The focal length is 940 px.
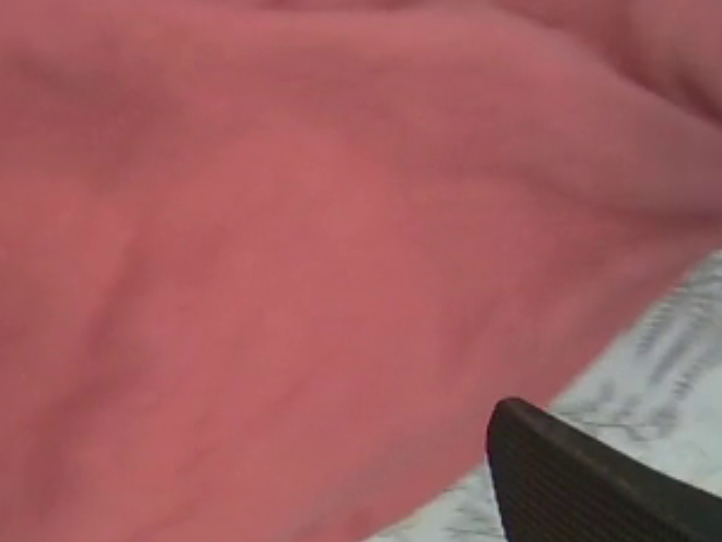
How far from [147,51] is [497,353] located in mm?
180

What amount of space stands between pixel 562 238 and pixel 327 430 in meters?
0.12

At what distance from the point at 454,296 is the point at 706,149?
0.12m

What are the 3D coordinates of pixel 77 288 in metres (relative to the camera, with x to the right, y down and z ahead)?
(-0.070, 0.004, 0.227)

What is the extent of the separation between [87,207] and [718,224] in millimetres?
266

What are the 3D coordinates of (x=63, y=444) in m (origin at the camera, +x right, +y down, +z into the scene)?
(-0.073, 0.043, 0.223)

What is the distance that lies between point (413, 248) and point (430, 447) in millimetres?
69

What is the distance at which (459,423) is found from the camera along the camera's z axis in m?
0.34

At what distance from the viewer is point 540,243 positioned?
35.1 centimetres

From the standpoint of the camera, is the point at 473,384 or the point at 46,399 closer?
the point at 46,399

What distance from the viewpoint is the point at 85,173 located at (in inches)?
8.85

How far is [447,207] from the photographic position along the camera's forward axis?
30.9cm

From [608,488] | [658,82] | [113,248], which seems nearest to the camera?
[608,488]

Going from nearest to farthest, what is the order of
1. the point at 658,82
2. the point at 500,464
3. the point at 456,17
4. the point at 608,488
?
the point at 608,488, the point at 500,464, the point at 456,17, the point at 658,82

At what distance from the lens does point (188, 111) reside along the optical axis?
235mm

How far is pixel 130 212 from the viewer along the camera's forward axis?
23.5cm

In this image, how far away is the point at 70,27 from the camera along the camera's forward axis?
8.29 inches

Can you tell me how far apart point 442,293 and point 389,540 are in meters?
0.09

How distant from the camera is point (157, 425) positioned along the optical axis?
0.24m

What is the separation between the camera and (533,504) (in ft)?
0.43

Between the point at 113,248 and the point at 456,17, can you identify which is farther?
the point at 456,17

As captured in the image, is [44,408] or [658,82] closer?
[44,408]

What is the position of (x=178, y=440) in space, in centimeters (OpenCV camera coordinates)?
(-4.9, 4.6, 24.8)
